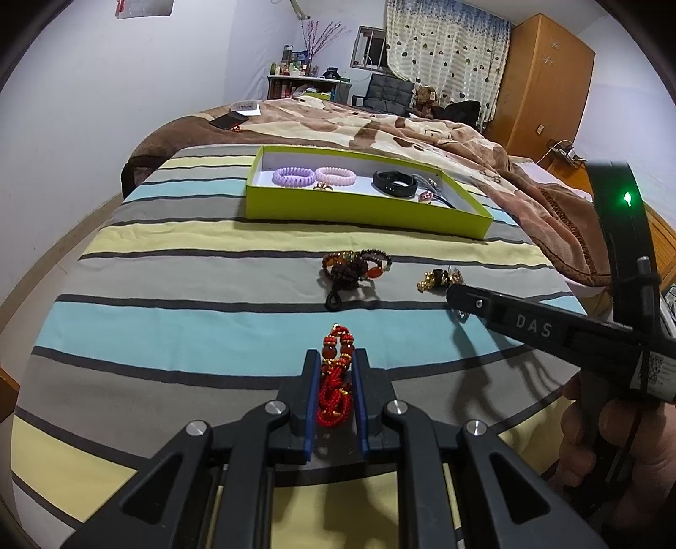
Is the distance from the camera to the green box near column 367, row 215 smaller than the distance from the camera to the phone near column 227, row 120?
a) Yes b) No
a
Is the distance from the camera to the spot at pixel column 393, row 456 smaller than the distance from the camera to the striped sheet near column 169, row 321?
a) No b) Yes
b
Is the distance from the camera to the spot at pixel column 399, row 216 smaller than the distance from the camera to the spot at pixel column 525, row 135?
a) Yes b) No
a
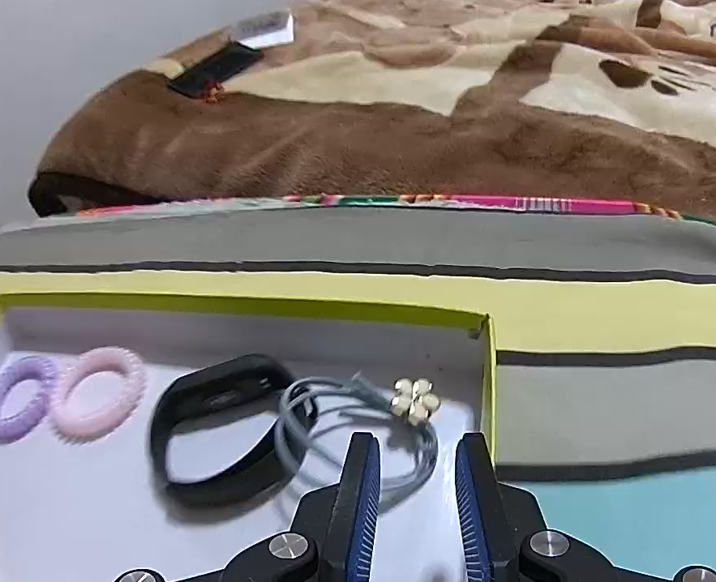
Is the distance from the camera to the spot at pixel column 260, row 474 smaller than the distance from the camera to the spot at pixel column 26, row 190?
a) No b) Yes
b
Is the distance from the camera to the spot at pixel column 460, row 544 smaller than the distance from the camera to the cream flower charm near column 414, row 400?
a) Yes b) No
a
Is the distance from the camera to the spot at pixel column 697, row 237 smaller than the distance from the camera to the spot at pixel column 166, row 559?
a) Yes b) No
b
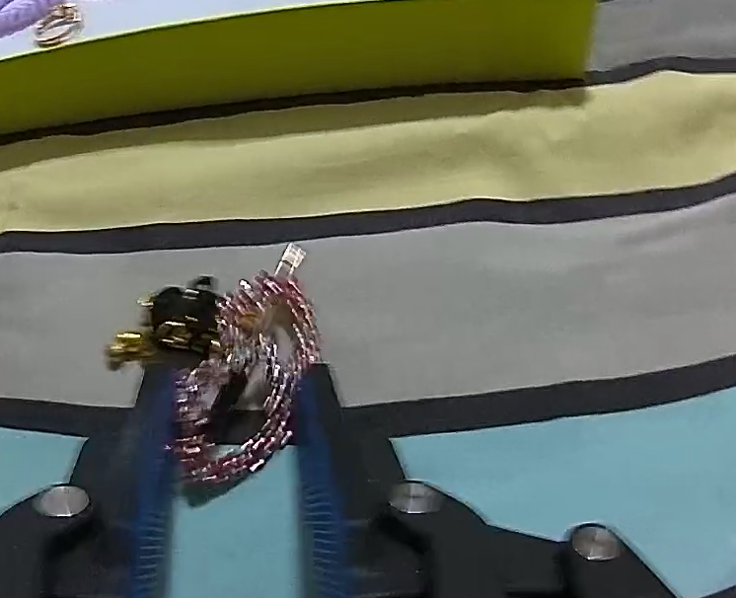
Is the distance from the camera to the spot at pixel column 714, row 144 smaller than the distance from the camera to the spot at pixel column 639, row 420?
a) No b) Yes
a
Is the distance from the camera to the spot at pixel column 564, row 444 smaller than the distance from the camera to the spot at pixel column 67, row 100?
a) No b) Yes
b
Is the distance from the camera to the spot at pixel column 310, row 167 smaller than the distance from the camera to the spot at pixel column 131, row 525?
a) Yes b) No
b
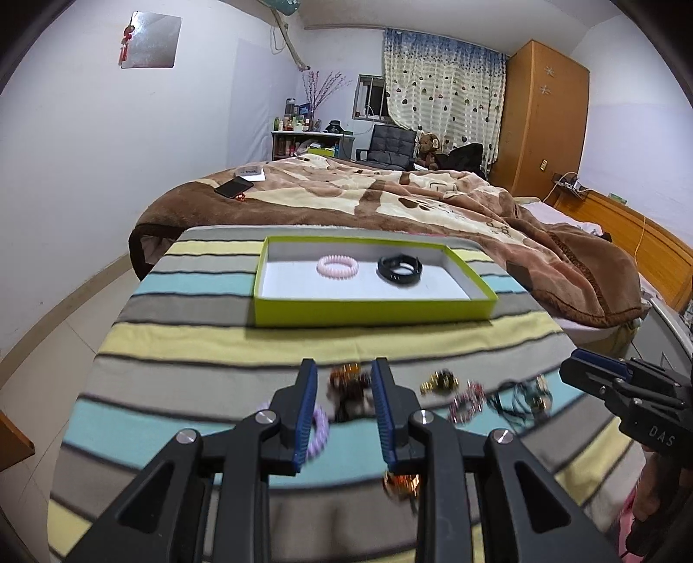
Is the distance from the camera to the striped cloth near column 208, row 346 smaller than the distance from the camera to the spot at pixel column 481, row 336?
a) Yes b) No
a
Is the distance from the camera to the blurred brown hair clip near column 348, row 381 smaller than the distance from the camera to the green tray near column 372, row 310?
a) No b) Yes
b
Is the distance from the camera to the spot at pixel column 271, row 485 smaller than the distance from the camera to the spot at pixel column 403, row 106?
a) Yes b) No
a
